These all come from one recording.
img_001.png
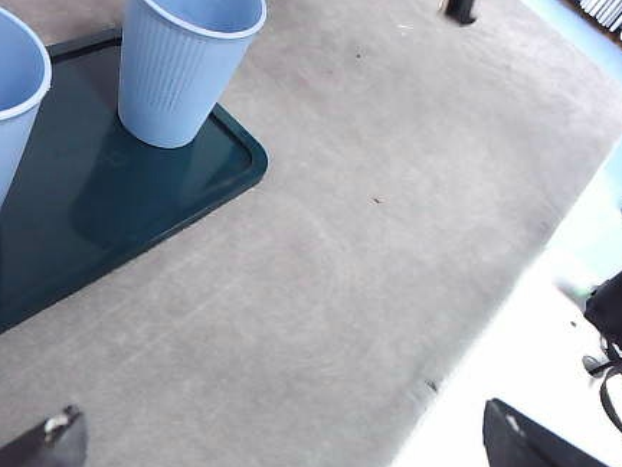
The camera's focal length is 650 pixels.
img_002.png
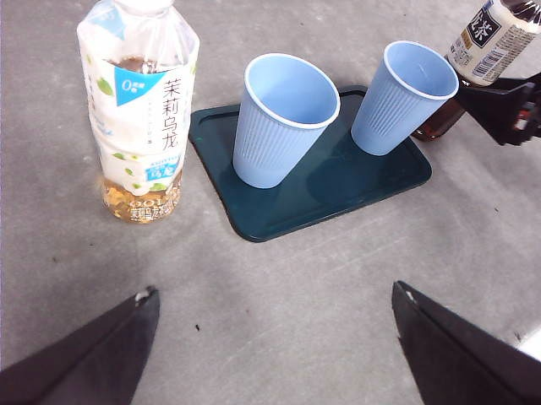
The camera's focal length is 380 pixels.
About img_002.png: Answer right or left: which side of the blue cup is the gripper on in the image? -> Left
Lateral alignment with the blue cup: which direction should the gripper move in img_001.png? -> Left
